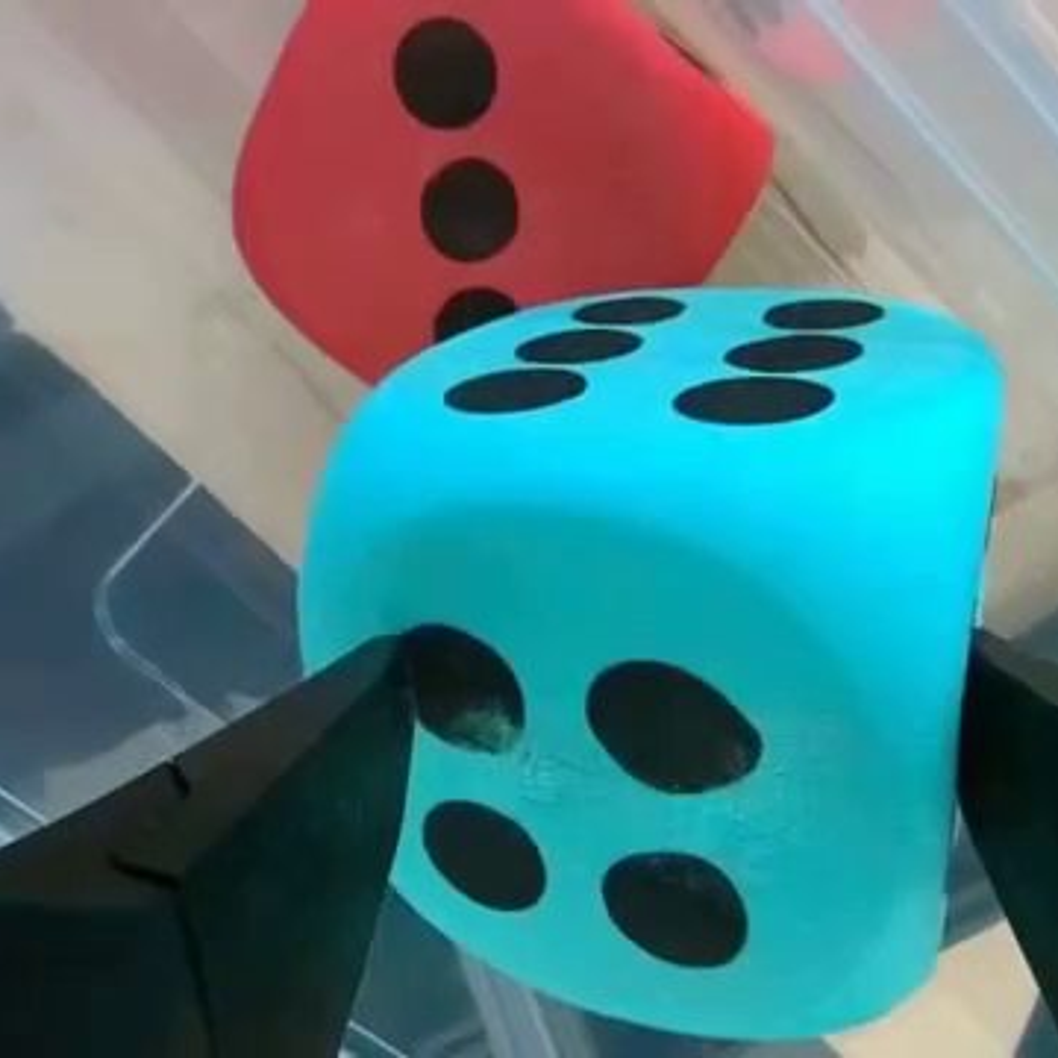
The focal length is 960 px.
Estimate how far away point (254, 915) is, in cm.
6.7
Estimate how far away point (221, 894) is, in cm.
6.3
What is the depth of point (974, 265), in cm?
24.2
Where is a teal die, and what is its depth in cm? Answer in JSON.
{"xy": [656, 486], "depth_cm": 9.3}
